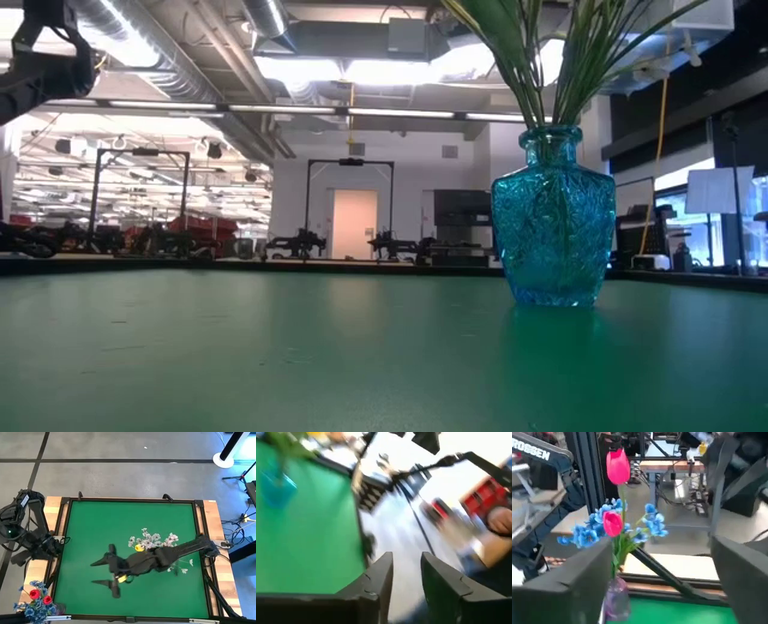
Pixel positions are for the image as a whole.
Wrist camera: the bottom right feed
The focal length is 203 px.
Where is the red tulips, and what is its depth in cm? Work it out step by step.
Position in the image: (612, 523)
Opposite edges: (612, 511), (612, 537)
Size in the image = 537 − 511 = 26 px
Actual size ≈ 4.3 cm
Depth = focal length × actual size / size in the image = 203 × 4.3 / 26 = 33.6 cm
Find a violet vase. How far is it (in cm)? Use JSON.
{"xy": [617, 600], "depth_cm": 47.7}
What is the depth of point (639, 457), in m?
1.835
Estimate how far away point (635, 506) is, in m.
2.720
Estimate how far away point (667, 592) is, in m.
0.556
